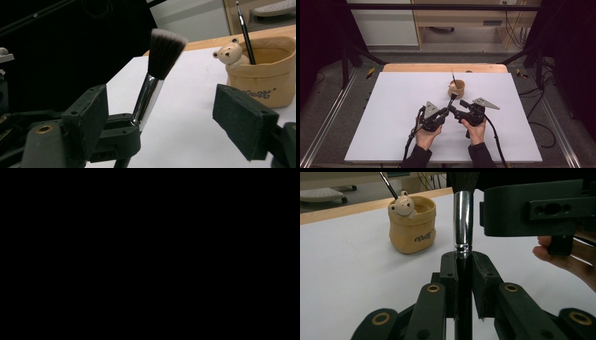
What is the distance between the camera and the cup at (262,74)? 176 mm
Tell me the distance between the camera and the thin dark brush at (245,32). 214 mm
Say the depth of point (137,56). 1672 mm
